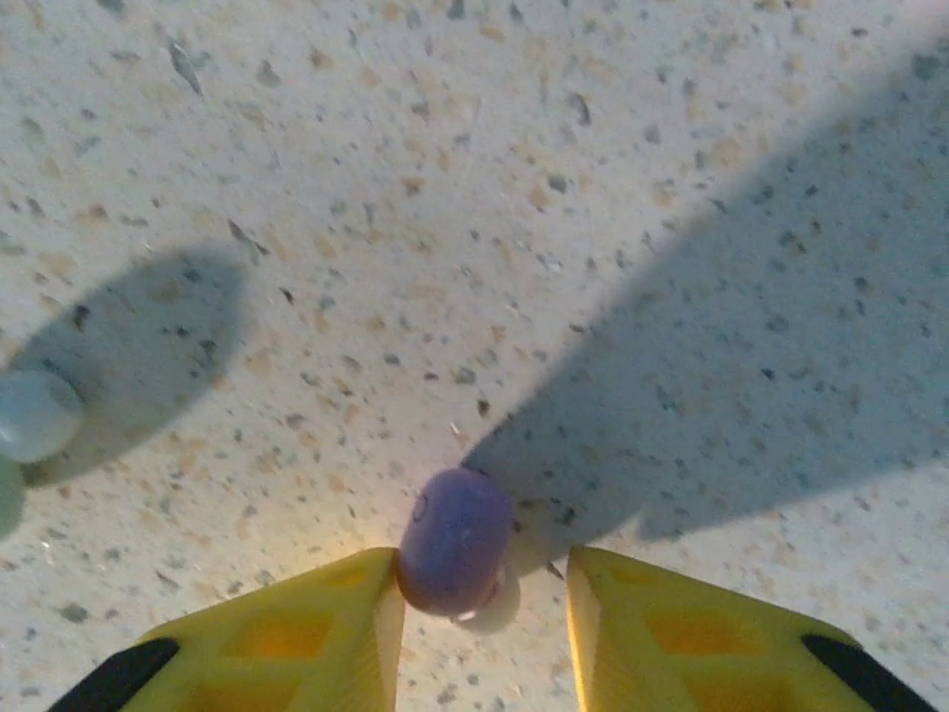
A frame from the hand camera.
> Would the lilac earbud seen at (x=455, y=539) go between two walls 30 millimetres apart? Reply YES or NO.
YES
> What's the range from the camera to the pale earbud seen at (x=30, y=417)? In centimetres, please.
7.7 centimetres
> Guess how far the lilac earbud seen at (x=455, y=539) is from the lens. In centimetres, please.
8.4 centimetres
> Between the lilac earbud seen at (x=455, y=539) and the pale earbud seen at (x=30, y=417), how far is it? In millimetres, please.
60 millimetres
